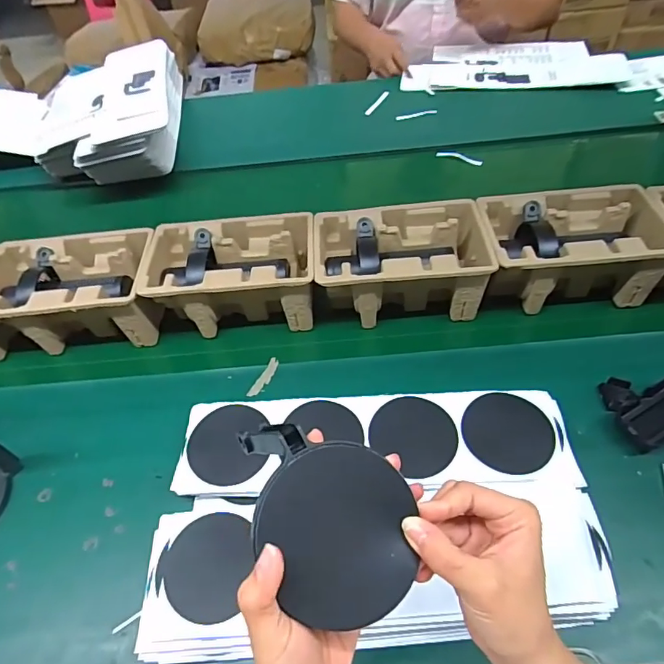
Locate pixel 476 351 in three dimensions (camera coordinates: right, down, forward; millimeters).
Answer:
(200, 27, 656)

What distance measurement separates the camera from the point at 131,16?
1923 millimetres

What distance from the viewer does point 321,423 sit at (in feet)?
1.750

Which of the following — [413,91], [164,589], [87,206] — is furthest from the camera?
[413,91]

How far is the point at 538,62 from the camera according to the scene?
44.77 inches

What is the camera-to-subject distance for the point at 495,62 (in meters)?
1.169

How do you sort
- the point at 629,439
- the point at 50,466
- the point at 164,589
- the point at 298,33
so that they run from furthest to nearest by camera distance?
the point at 298,33 > the point at 50,466 > the point at 629,439 > the point at 164,589

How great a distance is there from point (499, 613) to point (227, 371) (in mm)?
445

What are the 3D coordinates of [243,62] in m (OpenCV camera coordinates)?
(-0.432, -1.317, 2.303)

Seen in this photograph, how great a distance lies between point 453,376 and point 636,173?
769 millimetres

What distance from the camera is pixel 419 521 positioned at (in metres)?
0.273

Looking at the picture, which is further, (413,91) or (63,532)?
(413,91)

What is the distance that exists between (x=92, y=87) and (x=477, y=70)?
0.892 meters

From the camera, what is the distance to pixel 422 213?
0.657 meters

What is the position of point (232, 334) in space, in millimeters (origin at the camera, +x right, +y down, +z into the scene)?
(-146, 4, 694)

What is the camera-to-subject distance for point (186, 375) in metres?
0.625

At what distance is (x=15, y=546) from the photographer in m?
0.510

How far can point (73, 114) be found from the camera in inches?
37.81

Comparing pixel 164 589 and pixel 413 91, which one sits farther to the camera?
pixel 413 91

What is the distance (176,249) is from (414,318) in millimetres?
360

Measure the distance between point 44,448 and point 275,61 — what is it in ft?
7.490

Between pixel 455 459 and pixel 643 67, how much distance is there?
1.079 m

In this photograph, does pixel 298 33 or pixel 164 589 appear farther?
pixel 298 33
